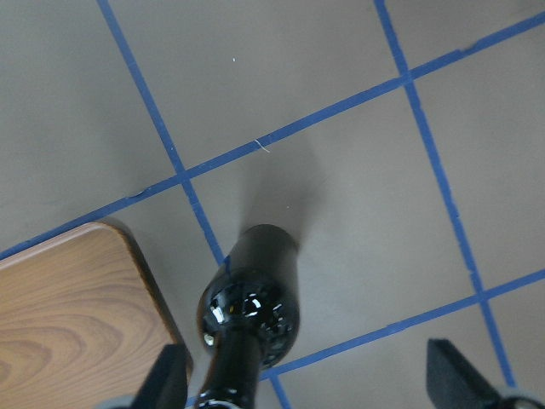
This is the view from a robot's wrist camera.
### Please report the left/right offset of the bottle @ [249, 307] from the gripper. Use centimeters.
Left by 2.9 cm.

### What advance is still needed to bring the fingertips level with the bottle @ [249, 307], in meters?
Around 0.092 m.

